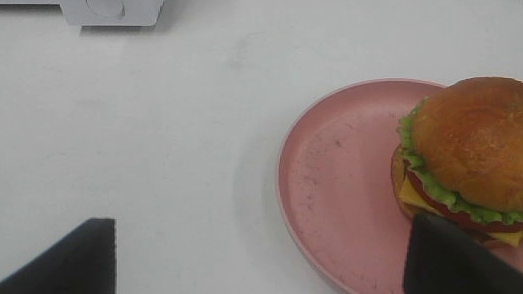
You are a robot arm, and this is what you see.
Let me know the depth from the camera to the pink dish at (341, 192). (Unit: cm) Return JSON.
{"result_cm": 39.9}
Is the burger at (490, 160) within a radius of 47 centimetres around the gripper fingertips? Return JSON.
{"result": true}
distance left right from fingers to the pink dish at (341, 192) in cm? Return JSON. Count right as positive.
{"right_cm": 7.0}
